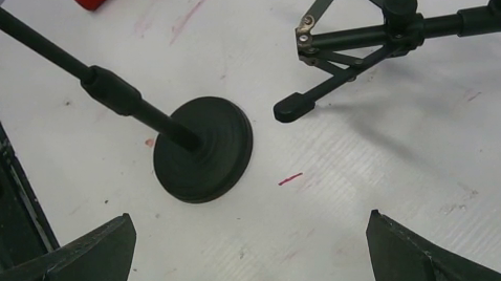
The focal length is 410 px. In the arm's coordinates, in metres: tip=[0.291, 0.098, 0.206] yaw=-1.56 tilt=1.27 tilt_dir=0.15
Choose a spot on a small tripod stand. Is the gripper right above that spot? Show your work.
Small tripod stand: at (405, 29)
Spot straight below the gripper: (362, 279)
Offset right in the picture ≈ 0.061 m
Offset up in the picture ≈ 0.148 m
Picture right, in the arm's axes = (cos(yaw), sin(yaw)) = (cos(-1.56), sin(-1.56)) = (0.011, -1.000)
Picture up, in the arm's axes = (-sin(yaw), cos(yaw)) = (1.000, 0.011)
Move = offset right · picture right + offset up · picture up = 0.061 · (0.011, -1.000) + 0.148 · (1.000, 0.011) = (0.149, -0.059) m
New position = tip + move = (0.291, 0.098) + (0.149, -0.059) = (0.440, 0.039) m
Length of the move = √(0.149² + (-0.059)²) = 0.160 m
Lined up (within 0.02 m)? 0.160 ≥ 0.02, so no
